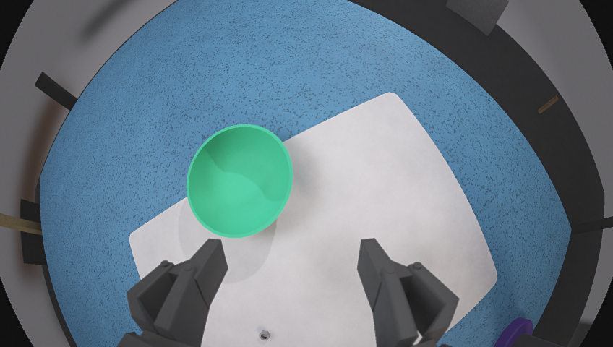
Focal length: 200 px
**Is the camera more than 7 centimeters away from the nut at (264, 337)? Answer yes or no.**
yes

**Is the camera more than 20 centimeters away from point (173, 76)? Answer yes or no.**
yes

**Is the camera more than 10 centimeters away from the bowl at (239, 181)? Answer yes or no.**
yes

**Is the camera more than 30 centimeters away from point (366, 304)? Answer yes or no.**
no

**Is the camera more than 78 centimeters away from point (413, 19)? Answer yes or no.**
yes

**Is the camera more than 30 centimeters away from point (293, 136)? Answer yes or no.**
no

